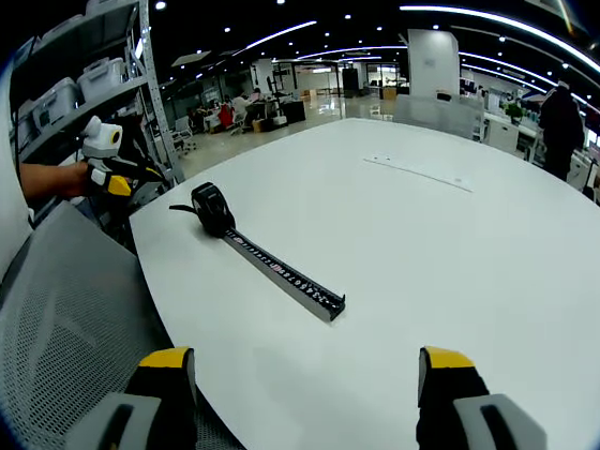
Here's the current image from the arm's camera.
* **pixel x=156, y=334 camera depth:** 9.9 in
* **which farther pixel x=176, y=189 or pixel x=429, y=100:** pixel x=429, y=100
* **pixel x=255, y=351 depth estimate:** 8.0 in
* **pixel x=154, y=315 vs pixel x=431, y=144 farther:** pixel x=431, y=144
* **pixel x=294, y=315 depth from viewpoint:** 9.3 in
